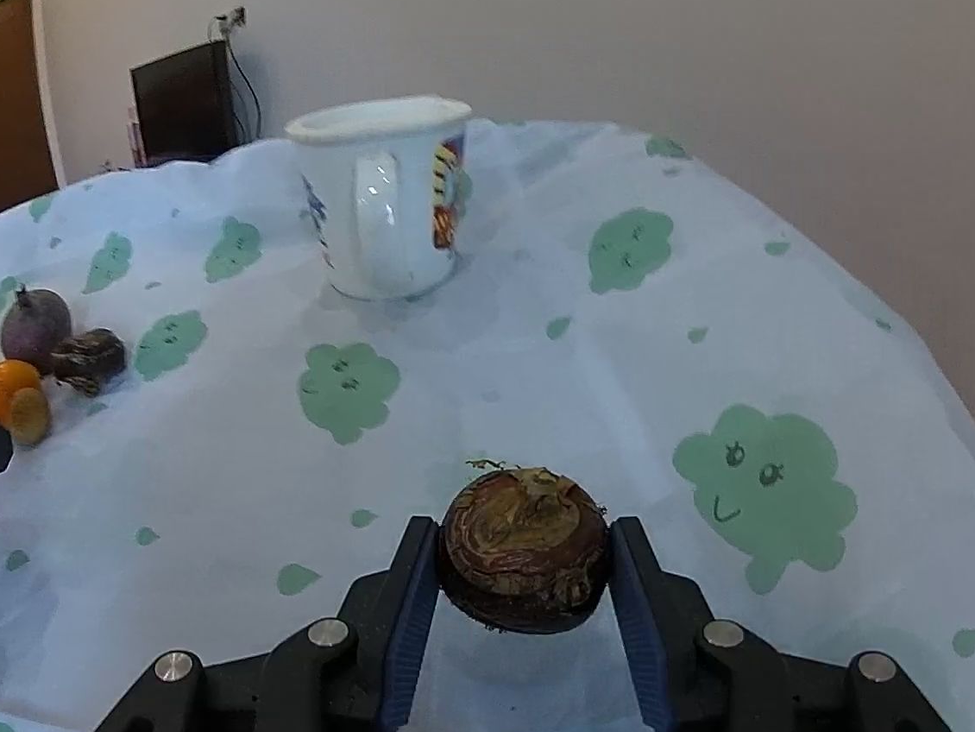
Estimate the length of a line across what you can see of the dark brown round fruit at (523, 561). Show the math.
Real span ≈ 3.5 cm
Endpoints: (523, 467), (523, 632)
Span in pixels = 632 - 467 = 165 px
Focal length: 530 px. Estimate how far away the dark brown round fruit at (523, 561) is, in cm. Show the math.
Distance = focal length · real span / span in pixels = 530 · 3.5 / 165 = 11.2 cm
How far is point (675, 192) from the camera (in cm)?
27.0
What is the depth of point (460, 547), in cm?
10.5
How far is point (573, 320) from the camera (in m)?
0.24
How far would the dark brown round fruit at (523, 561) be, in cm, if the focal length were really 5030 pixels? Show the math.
Distance = focal length · real span / span in pixels = 5030 · 3.5 / 165 = 106.7 cm
